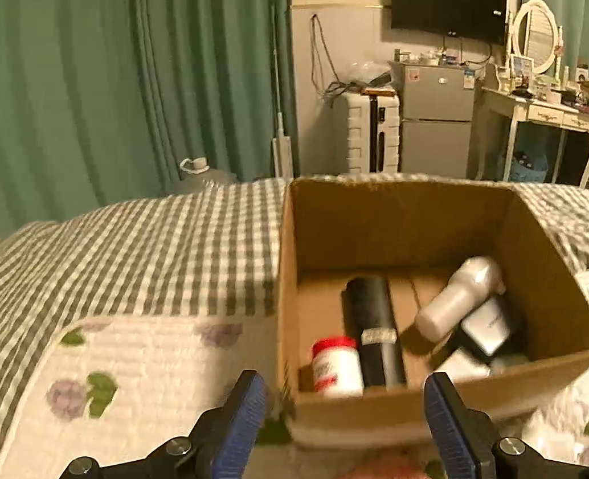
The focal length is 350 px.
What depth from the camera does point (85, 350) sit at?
0.934ft

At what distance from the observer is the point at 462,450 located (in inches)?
2.57

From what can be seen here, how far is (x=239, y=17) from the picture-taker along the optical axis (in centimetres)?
177.8

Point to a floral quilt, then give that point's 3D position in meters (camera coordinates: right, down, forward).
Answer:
(140, 413), at (-0.131, 0.135, 0.242)

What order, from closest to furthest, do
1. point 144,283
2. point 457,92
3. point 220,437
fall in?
point 220,437 < point 144,283 < point 457,92

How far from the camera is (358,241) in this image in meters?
0.330

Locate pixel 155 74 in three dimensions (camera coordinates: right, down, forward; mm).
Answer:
(-876, -1027, 1875)

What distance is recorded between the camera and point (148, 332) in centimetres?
30.4

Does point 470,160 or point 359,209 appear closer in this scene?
point 359,209

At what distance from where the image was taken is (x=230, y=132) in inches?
83.09

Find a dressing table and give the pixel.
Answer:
(544, 117)

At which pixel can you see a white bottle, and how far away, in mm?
[462,299], 279 mm

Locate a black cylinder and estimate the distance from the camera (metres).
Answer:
(375, 333), 0.279 metres

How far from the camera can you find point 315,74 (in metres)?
1.913

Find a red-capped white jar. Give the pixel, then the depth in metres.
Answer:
(336, 367), 0.240 metres

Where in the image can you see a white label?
(490, 330)

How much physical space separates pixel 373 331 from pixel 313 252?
98 millimetres

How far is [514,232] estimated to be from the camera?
0.286 m

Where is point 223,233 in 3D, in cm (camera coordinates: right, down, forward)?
(-8.6, -0.9, 41.9)

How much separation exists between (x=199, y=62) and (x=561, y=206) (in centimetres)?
203.7

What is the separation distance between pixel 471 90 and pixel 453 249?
65.67 inches

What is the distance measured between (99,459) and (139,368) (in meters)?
0.091

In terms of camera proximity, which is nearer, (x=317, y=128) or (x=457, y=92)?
(x=457, y=92)
